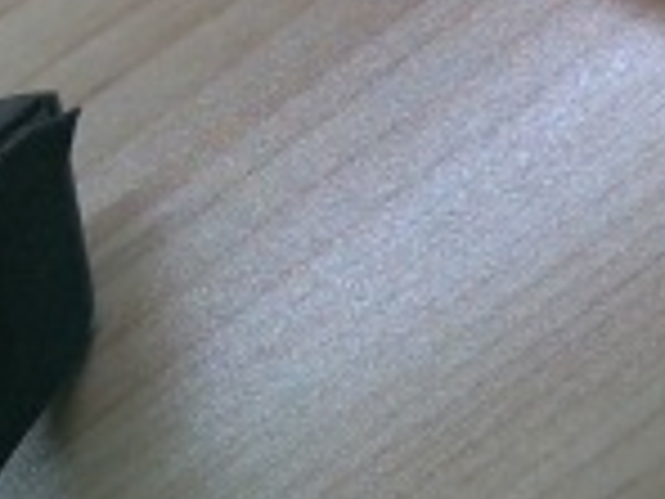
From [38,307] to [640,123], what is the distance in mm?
60

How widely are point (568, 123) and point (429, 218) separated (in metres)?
0.018

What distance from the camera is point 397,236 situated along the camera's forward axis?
0.099 metres

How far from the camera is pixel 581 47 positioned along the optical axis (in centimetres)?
10.2

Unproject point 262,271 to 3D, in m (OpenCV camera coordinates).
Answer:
(-0.006, 0.002, 0.100)

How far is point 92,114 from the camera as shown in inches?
4.25

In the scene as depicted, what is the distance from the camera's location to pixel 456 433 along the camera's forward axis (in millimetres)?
93

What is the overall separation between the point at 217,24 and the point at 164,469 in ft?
0.154

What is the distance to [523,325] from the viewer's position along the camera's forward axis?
9.5 cm

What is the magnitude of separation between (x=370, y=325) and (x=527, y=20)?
1.48 inches

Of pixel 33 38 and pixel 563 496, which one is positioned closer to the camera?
pixel 563 496

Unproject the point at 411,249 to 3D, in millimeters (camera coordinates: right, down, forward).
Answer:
(8, 0, 98)

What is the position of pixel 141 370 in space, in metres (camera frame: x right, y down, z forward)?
(-0.018, 0.011, 0.099)

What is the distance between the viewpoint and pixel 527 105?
10.1 cm

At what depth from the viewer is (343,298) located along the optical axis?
98mm

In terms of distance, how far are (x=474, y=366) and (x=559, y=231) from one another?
0.016m

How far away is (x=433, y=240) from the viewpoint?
98 millimetres

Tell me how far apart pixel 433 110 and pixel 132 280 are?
0.115ft

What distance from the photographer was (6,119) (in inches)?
3.09
